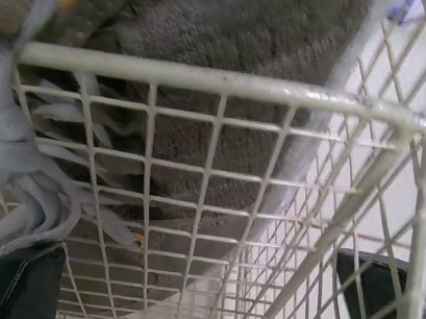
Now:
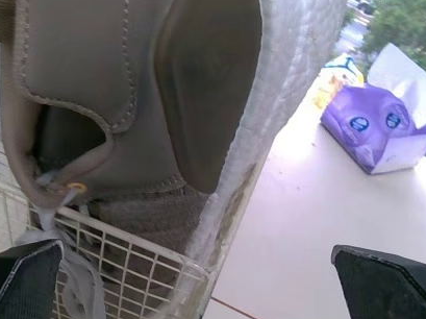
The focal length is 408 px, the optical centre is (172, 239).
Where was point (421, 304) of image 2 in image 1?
on the gripper
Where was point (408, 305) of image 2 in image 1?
on the gripper
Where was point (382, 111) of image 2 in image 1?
out of view
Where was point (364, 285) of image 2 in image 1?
on the gripper
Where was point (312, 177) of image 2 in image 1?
hidden
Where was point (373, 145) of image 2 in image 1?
out of view
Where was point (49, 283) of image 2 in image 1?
on the gripper
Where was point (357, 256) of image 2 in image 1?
on the gripper
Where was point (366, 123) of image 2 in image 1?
out of view
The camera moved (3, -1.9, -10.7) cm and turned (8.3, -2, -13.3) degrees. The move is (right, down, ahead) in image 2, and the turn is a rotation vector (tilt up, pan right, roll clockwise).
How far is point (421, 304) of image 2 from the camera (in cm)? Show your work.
In image 1: it moves with the camera, so can't triangulate
Depth ≈ 6.8 cm
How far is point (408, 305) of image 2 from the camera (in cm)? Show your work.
In image 1: it moves with the camera, so can't triangulate
Depth ≈ 7.2 cm
